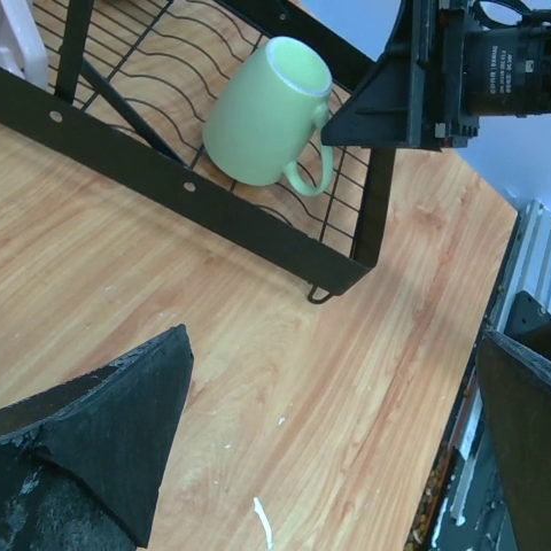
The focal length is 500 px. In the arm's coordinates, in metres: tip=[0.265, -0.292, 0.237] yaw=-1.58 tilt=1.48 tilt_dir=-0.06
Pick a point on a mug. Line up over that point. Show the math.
Mug: at (270, 109)
Spot straight below the gripper: (160, 477)
Gap right in the image ≈ 0.008 m
Gap up in the image ≈ 0.242 m
Image right, in the arm's axes = (cos(yaw), sin(yaw)) = (cos(-1.58), sin(-1.58)) = (-0.009, -1.000)
Image up, in the arm's axes = (-sin(yaw), cos(yaw)) = (1.000, -0.009)
Move = gap right × image right + gap up × image up = 0.008 × (-0.009, -1.000) + 0.242 × (1.000, -0.009) = (0.242, -0.010) m
Target = tip + move = (0.265, -0.292) + (0.242, -0.010) = (0.507, -0.302) m
Length of the move = √(0.242² + (-0.010)²) = 0.242 m
Lined up before the move (within 0.02 m)? 0.242 ≥ 0.02, so no
